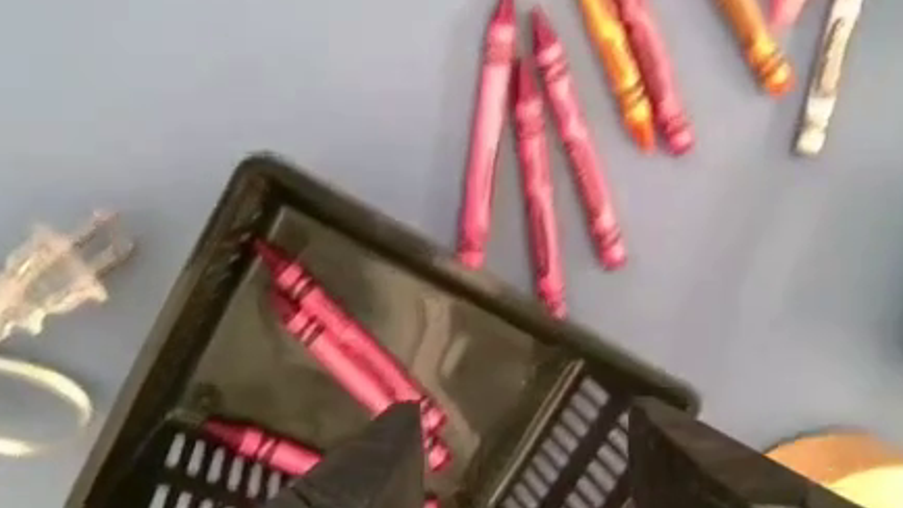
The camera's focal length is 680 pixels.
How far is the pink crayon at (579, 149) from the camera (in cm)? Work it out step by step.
Real size ≈ 9.1 cm
Opposite edges: (535, 8), (617, 266)
Apparent size = √((617 - 535)² + (266 - 8)²) = 271 px
Distance from the camera = focal length × real size / apparent size = 680 × 9.1 / 271 = 22.8 cm
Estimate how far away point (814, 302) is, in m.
0.279
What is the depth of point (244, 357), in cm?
22.7
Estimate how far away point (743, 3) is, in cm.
22.5
